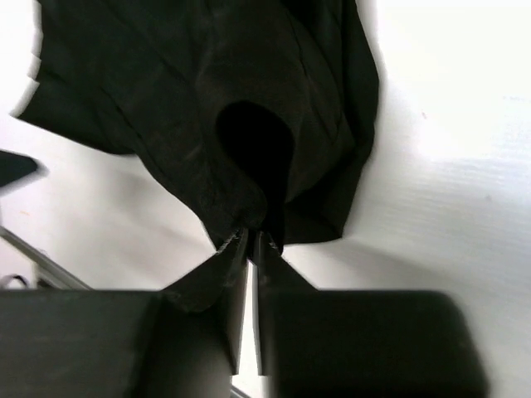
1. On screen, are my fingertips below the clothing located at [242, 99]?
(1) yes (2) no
1
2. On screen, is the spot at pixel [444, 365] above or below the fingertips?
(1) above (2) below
2
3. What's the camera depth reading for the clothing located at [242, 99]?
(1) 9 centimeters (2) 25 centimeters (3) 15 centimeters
3
